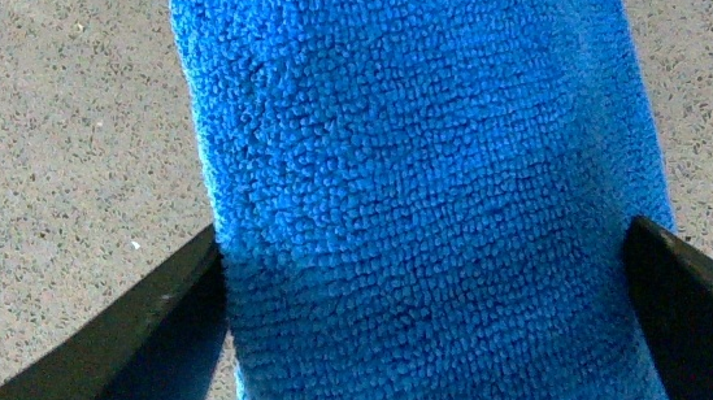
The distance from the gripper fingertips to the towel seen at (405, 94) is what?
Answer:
0.032 m
